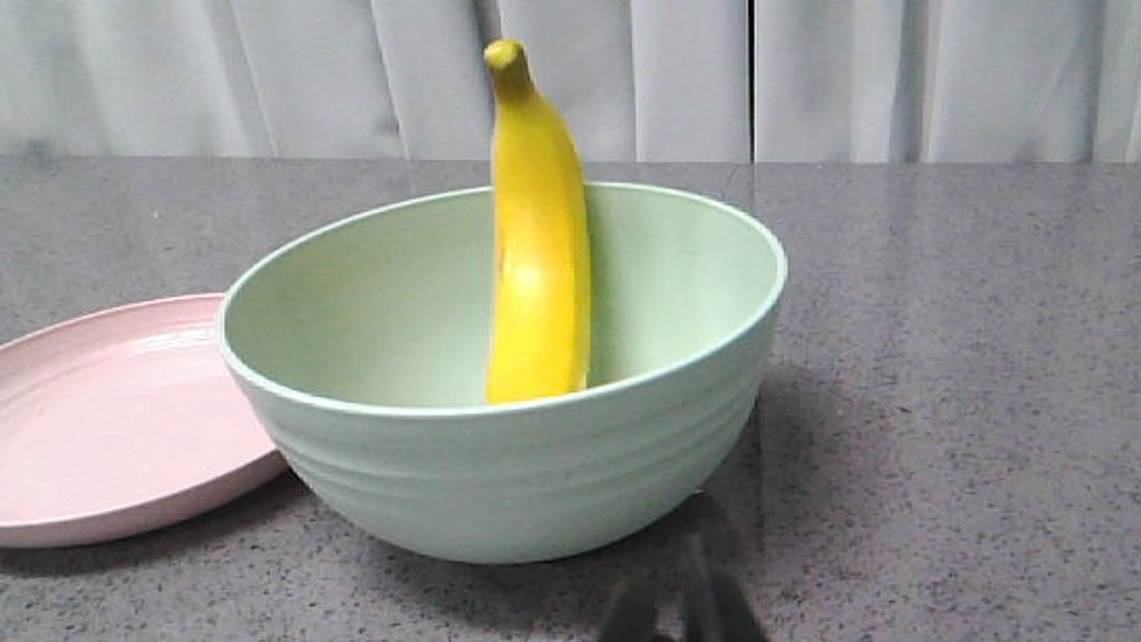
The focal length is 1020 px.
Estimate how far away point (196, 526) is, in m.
0.405
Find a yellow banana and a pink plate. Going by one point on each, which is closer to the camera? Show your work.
Yellow banana: at (539, 235), depth ≈ 40.8 cm
Pink plate: at (104, 424), depth ≈ 47.2 cm
Comparison: 40.8 < 47.2
Closer to the camera: yellow banana
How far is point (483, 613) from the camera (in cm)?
35.1
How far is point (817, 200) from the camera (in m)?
0.702
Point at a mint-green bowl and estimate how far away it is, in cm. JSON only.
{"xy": [510, 441], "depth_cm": 28.6}
